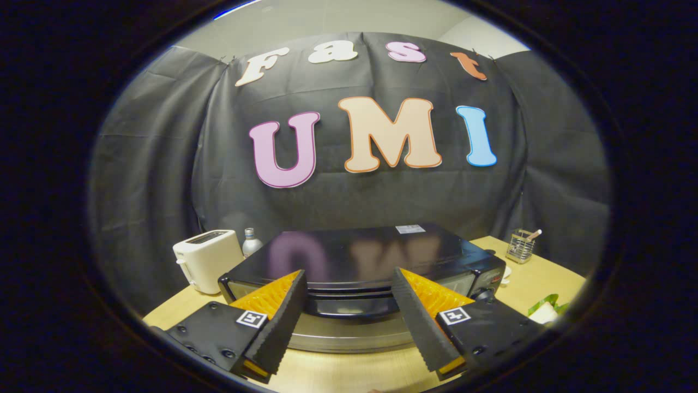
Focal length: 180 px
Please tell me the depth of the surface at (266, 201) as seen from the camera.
25.3in

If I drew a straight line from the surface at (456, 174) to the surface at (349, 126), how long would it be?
17.8in

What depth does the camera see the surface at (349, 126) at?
22.7in

